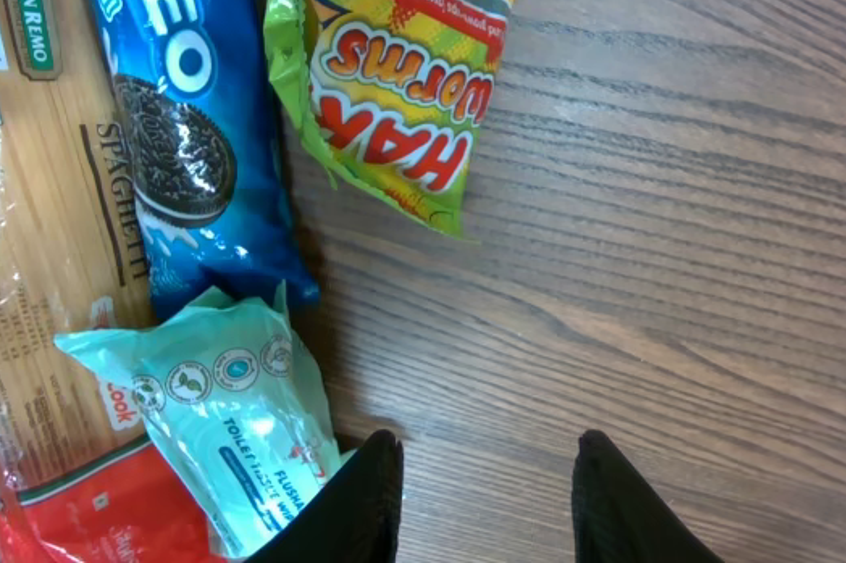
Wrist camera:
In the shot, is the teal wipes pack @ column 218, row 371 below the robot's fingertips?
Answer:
no
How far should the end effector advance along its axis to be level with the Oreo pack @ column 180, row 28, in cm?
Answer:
9.5
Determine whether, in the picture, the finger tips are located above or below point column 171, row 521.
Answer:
above
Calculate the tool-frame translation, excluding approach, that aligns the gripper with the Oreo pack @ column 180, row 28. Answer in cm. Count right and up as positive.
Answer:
[-8.7, 7.0]
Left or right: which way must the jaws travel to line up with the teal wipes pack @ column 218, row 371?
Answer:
left
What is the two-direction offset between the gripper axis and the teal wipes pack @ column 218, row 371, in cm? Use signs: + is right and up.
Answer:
[-8.6, -3.3]
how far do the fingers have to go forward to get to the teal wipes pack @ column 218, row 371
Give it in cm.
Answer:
7.0
